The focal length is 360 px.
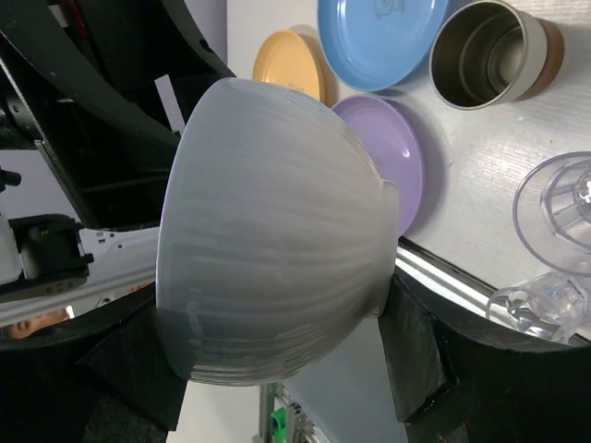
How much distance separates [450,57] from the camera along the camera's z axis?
310 millimetres

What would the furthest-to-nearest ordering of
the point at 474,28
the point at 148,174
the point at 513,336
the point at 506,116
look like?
the point at 506,116 > the point at 474,28 > the point at 148,174 > the point at 513,336

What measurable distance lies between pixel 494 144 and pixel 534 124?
3.9 centimetres

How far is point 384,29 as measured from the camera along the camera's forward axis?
426mm

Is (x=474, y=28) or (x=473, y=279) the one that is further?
(x=473, y=279)

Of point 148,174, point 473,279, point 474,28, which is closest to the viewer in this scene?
point 148,174

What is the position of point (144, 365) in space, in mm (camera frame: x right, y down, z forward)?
(-45, 41, 103)

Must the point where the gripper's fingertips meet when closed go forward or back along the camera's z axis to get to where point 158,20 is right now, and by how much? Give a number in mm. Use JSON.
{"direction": "forward", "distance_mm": 46}

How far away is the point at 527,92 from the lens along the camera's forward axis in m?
0.295

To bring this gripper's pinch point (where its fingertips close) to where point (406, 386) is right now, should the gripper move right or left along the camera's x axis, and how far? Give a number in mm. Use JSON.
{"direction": "right", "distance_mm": 37}

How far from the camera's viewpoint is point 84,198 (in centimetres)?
16.4

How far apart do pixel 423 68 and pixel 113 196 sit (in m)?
0.356

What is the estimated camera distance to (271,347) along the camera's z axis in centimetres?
10.0

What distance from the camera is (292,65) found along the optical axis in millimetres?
578

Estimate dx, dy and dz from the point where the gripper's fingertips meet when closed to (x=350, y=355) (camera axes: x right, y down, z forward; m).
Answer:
(0.086, 0.213, 0.467)

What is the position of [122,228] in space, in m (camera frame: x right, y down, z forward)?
(-0.088, 0.004, 0.177)

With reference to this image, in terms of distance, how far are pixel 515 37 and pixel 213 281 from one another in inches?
13.95

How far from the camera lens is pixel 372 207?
0.374 feet

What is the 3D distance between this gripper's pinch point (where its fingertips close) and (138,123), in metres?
0.086

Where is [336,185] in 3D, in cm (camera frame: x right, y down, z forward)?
(1.0, -1.0, 10.4)

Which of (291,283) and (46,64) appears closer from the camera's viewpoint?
(291,283)

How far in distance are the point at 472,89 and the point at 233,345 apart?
1.067ft

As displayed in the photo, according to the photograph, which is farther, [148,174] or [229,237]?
[148,174]

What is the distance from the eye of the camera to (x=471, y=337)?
8.0 centimetres

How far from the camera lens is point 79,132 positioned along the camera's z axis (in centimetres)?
15.7

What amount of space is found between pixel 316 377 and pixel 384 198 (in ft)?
2.253

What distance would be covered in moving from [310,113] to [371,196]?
0.032m
